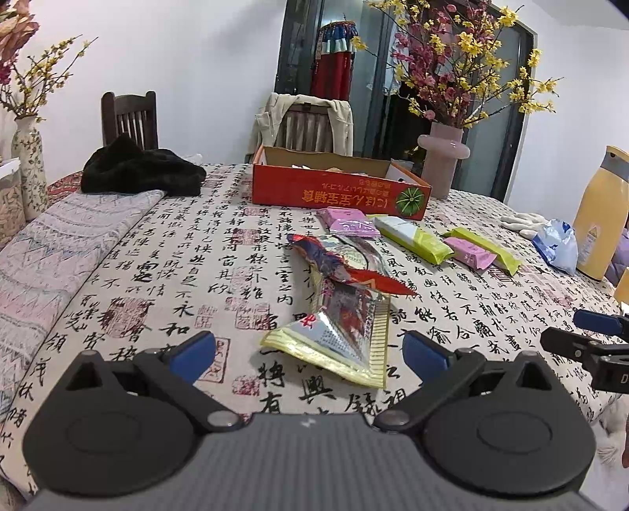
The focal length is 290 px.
point (x=516, y=271) distance from viewpoint (m): 0.406
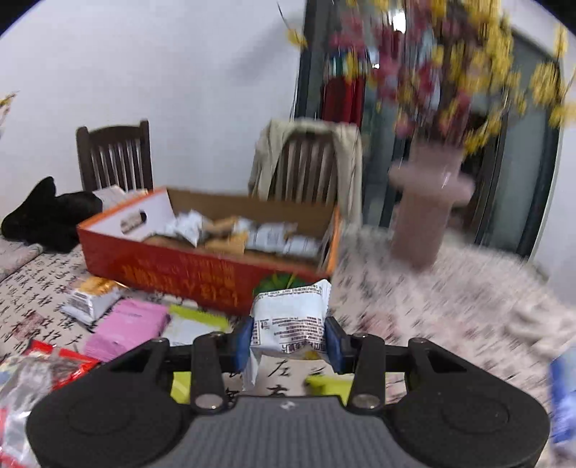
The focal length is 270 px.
point (x=397, y=89) distance from viewpoint (m): 0.312
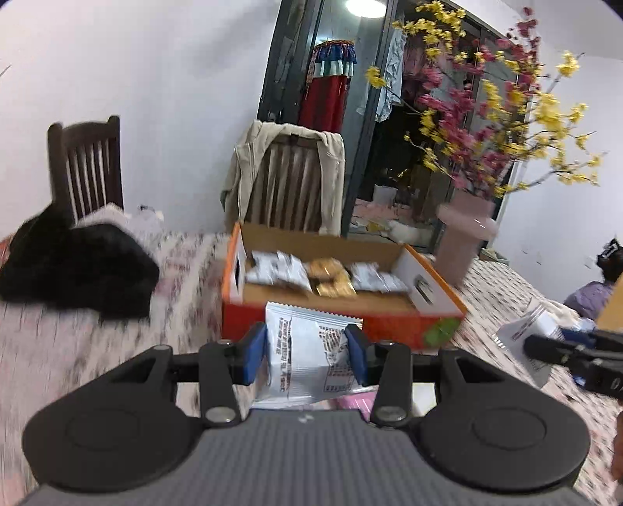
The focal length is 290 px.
point (x=192, y=166) distance from viewpoint (m): 1.618
